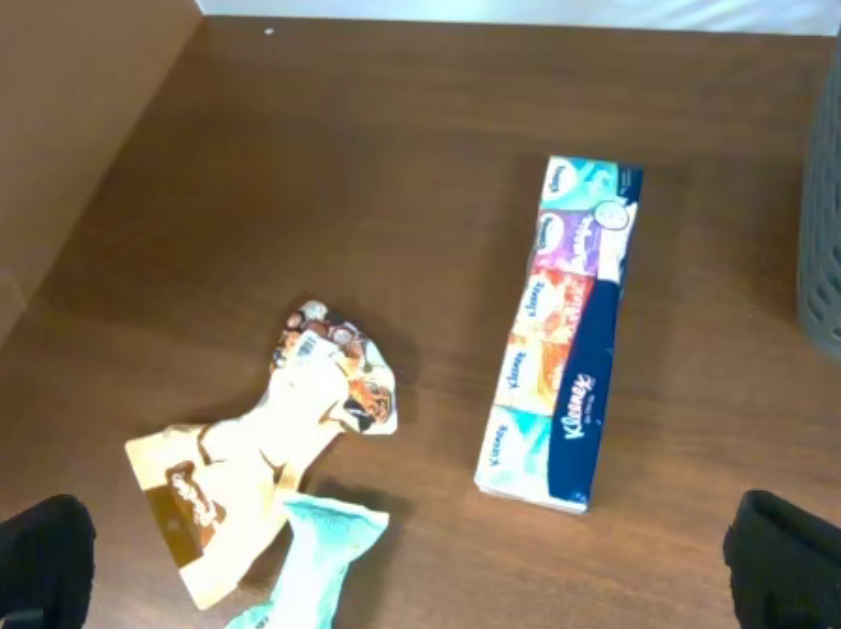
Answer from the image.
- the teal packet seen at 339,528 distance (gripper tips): 34.8 cm
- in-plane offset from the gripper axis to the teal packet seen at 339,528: left 6.5 cm, then down 24.4 cm
